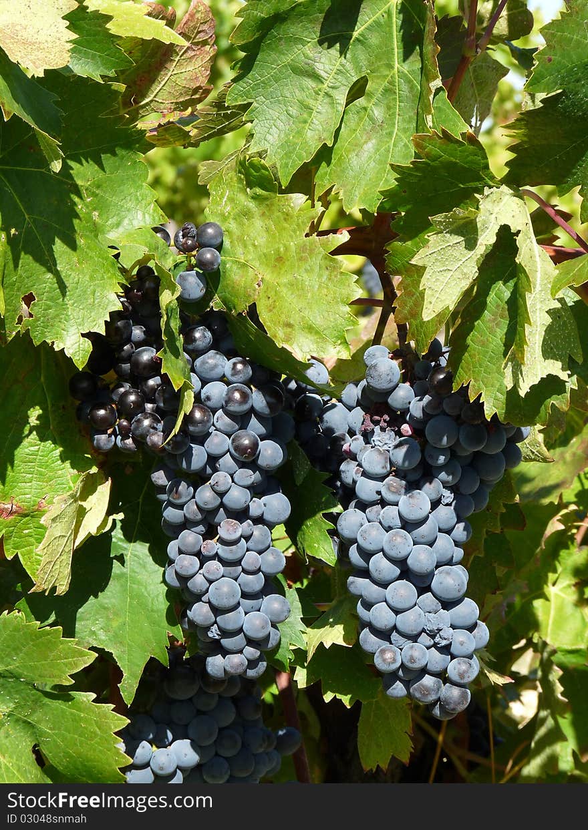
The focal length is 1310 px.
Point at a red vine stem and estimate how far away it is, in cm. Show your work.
Location: (293, 722)
Edges: (281, 672), (306, 782)
Span in the image = √((306 - 281)² + (782 - 672)²) = 113 px
Real span ≈ 6.2 cm
Depth = focal length · real span / span in the image = 1310 · 6.2 / 113 = 71.9 cm
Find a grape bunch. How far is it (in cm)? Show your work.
Location: (202, 468)
Edges: (139, 269), (262, 670)
Span in the image = √((262 - 139)² + (670 - 269)²) = 419 px
Real span ≈ 18.4 cm
Depth = focal length · real span / span in the image = 1310 · 18.4 / 419 = 57.5 cm
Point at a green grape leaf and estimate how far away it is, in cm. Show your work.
Location: (119, 585)
Edges: (123, 696), (136, 464)
Span in the image = √((136 - 123)² + (696 - 464)²) = 232 px
Real span ≈ 10.9 cm
Depth = focal length · real span / span in the image = 1310 · 10.9 / 232 = 61.5 cm
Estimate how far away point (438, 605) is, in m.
0.564
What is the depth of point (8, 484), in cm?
59.2
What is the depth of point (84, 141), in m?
0.582
